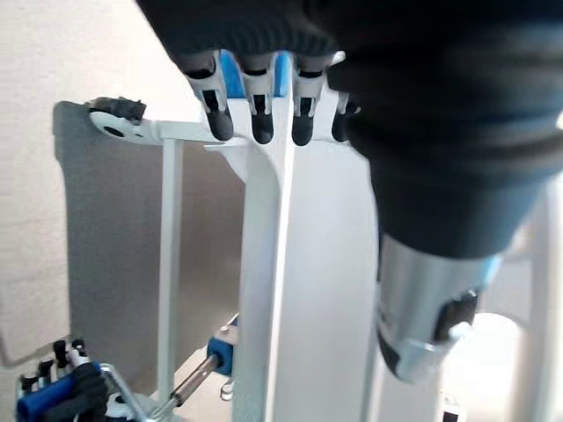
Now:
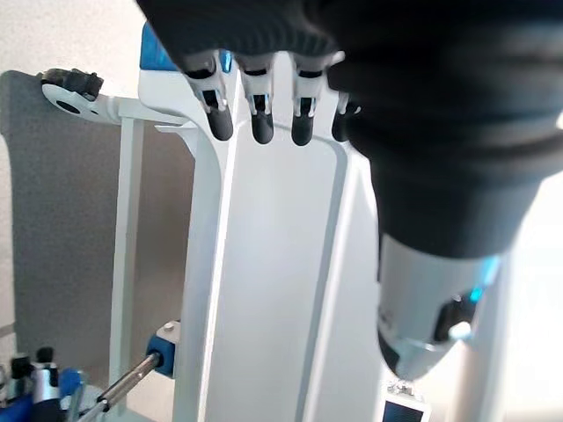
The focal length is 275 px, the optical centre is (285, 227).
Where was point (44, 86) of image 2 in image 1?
[92, 114]
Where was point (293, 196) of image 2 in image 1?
[351, 196]
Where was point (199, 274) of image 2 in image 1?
[257, 276]
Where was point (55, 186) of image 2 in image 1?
[104, 205]
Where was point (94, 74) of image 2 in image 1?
[139, 101]
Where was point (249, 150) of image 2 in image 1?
[306, 158]
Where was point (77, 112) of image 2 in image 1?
[123, 135]
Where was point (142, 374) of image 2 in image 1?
[205, 374]
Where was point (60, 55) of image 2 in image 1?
[103, 85]
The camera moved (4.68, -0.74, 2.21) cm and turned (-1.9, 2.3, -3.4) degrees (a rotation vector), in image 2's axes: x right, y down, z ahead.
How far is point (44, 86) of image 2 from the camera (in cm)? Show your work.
In image 1: (92, 114)
Lens distortion: small
With the camera's turn undone = (92, 114) rotated by (1.9, -2.3, 3.4) degrees = (80, 87)
Disparity in x = 80 - 44 = 36 px
Pixels from centre = 80 - 285 = -205 px
Depth = (focal length × move right - pixels from centre × move ahead) / disparity = (275 × 4.68 - (-205) × 2.21) / 36 = (1287 - (-453.05)) / 36 = 1740.05 / 36 = 48.3 cm
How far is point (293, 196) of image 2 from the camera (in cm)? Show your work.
In image 1: (351, 196)
Lens distortion: small
With the camera's turn undone = (351, 196) rotated by (1.9, -2.3, 3.4) degrees = (342, 191)
Disparity in x = 342 - 293 = 49 px
Pixels from centre = 342 - 285 = 57 px
Depth = (focal length × move right - pixels from centre × move ahead) / disparity = (275 × 4.68 - 57 × 2.21) / 49 = (1287 - 125.97) / 49 = 1161.03 / 49 = 23.7 cm
